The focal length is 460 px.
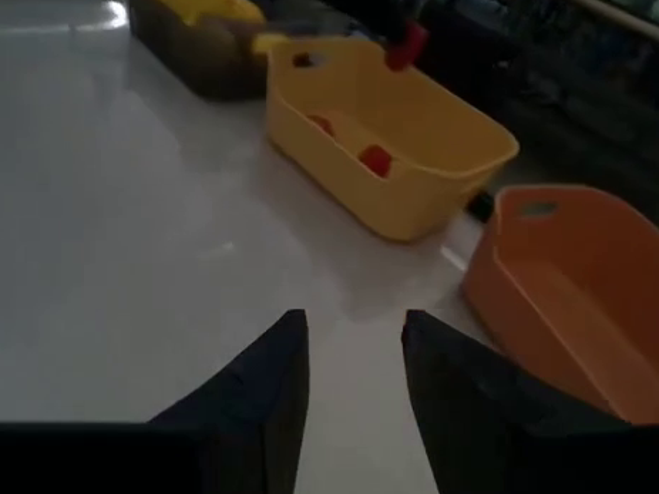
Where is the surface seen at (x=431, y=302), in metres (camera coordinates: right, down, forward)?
(0.073, 0.040, 0.336)

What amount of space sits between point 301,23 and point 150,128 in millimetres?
179

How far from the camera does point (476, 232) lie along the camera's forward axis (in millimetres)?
415

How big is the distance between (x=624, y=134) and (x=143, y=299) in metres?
2.89

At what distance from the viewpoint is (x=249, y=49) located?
16.72 inches

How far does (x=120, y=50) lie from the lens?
0.46 metres

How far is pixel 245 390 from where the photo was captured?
0.219 ft

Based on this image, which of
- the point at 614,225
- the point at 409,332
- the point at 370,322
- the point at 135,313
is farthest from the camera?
the point at 614,225

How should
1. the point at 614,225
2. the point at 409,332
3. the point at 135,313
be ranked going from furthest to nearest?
the point at 614,225, the point at 135,313, the point at 409,332

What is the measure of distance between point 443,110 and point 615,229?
17.2 cm

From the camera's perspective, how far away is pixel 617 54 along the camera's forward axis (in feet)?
8.32

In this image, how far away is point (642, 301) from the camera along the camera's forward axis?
13.49 inches

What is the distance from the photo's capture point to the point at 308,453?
0.757 feet

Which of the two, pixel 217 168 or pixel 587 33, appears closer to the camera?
pixel 217 168

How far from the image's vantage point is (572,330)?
0.35 metres

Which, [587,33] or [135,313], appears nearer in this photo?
[135,313]

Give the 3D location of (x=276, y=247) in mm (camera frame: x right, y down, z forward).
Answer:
(-38, 0, 330)

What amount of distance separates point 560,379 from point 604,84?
273.3 centimetres

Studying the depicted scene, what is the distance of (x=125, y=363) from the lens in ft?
0.77

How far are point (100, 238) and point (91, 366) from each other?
0.09m

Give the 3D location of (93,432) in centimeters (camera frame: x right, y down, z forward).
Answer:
(-1.8, 1.4, 3.5)

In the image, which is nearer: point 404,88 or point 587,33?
point 404,88

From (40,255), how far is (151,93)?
0.21m
